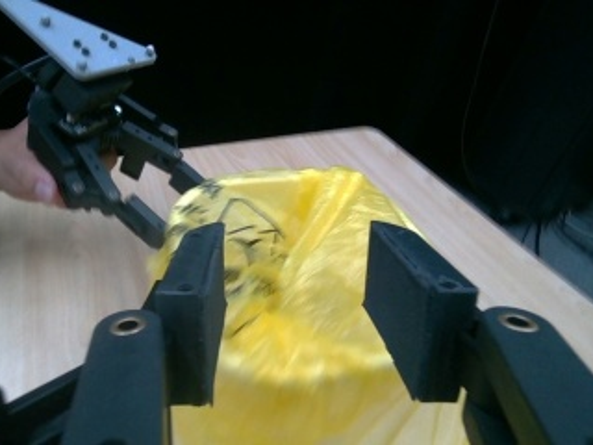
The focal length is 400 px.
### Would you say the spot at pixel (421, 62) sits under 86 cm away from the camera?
no

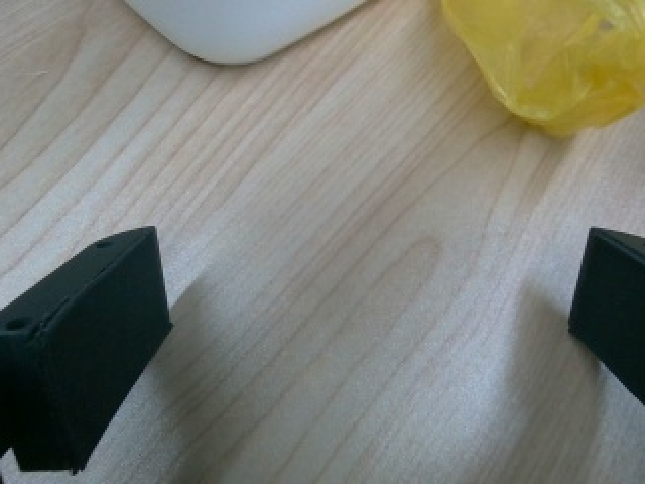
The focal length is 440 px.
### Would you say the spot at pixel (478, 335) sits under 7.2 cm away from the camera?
no

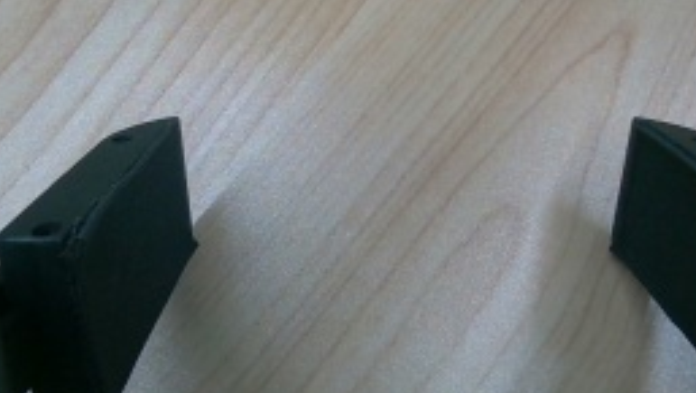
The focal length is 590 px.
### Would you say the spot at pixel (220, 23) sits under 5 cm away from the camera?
no

